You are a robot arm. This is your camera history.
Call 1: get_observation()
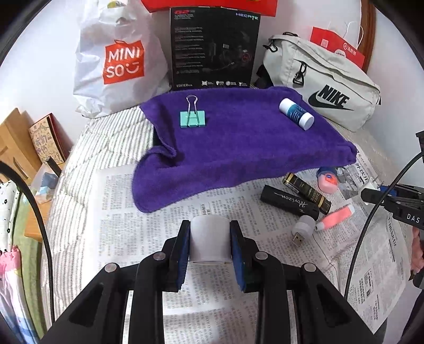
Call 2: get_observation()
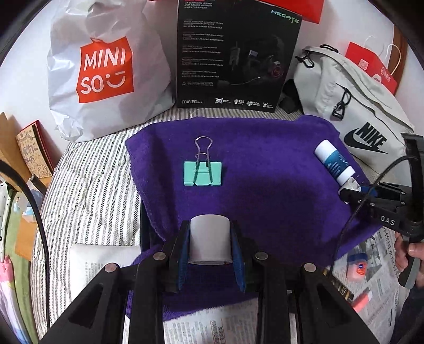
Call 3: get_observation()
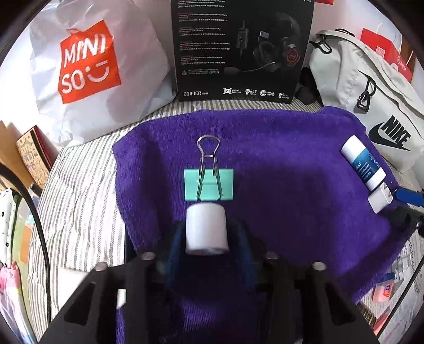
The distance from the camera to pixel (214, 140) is 17.1cm.
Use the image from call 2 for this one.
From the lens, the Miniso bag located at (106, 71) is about 13.4cm away.
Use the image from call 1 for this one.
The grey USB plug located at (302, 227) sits 14.4cm from the camera.
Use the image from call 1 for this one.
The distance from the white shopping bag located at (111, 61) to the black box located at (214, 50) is 23.4cm.
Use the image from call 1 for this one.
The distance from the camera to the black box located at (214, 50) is 29.0cm.
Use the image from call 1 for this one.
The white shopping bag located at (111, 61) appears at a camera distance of 20.3cm.
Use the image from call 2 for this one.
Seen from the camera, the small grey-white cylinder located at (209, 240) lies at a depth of 9.6cm.
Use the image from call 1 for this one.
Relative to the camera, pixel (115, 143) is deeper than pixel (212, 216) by 14.3cm.
